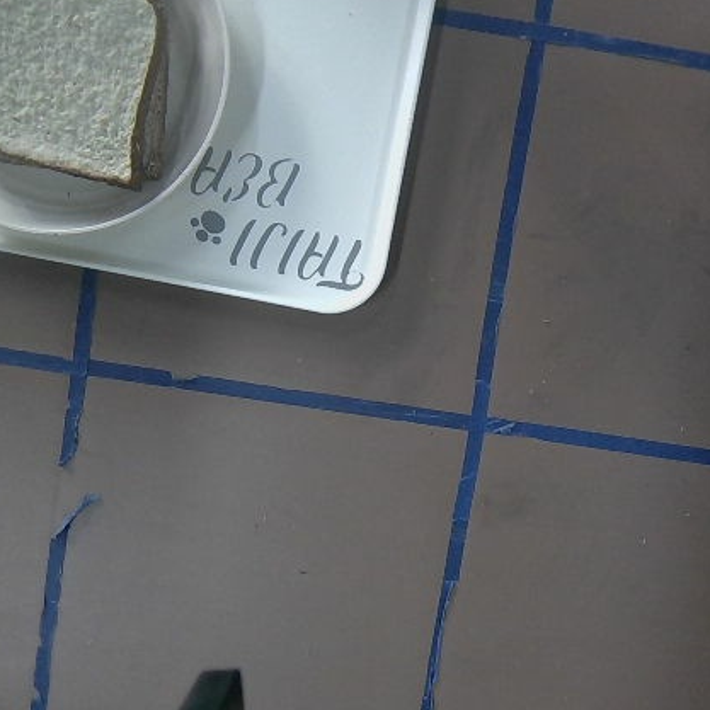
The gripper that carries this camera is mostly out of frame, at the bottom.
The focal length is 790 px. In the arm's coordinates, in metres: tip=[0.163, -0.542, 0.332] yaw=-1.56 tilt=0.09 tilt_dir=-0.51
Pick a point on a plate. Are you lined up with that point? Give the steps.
Plate: pixel (29, 200)
Going straight down, the gripper lands at: (417, 474)
Gap right in the picture ~ -0.226 m
Gap up in the picture ~ 0.170 m
Picture right, in the arm's axes = (cos(yaw), sin(yaw)) = (cos(-1.56), sin(-1.56)) = (0.011, -1.000)
Picture up, in the arm's axes = (-sin(yaw), cos(yaw)) = (1.000, 0.011)
Move = gap right * picture right + gap up * picture up = -0.226 * (0.011, -1.000) + 0.170 * (1.000, 0.011) = (0.168, 0.228) m
New position = tip + move = (0.163, -0.542) + (0.168, 0.228) = (0.331, -0.314) m
Length of the move = sqrt(0.168**2 + 0.228**2) = 0.283 m
Lined up (within 0.02 m)? 0.283 >= 0.02, so no
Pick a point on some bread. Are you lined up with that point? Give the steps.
Bread: pixel (60, 68)
Going straight down, the gripper lands at: (417, 474)
Gap right in the picture ~ -0.190 m
Gap up in the picture ~ 0.231 m
Picture right, in the arm's axes = (cos(yaw), sin(yaw)) = (cos(-1.56), sin(-1.56)) = (0.011, -1.000)
Picture up, in the arm's axes = (-sin(yaw), cos(yaw)) = (1.000, 0.011)
Move = gap right * picture right + gap up * picture up = -0.190 * (0.011, -1.000) + 0.231 * (1.000, 0.011) = (0.229, 0.193) m
New position = tip + move = (0.163, -0.542) + (0.229, 0.193) = (0.392, -0.349) m
Length of the move = sqrt(0.229**2 + 0.193**2) = 0.299 m
Lined up (within 0.02 m)? 0.299 >= 0.02, so no
